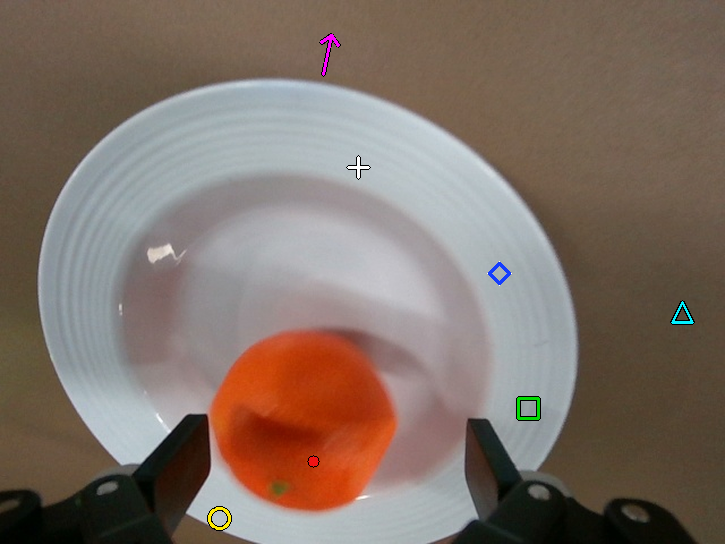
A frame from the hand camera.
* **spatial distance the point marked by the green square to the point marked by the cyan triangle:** 7.6 cm.
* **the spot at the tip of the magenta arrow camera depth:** 15.8 cm.
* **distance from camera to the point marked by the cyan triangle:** 17.8 cm.
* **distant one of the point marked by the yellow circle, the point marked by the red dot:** The point marked by the yellow circle.
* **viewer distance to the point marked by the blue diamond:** 15.5 cm.
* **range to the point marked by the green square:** 17.1 cm.
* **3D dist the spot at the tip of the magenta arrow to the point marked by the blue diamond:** 10.5 cm.
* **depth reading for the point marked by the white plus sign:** 14.8 cm.
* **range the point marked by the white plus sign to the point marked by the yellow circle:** 19.8 cm.
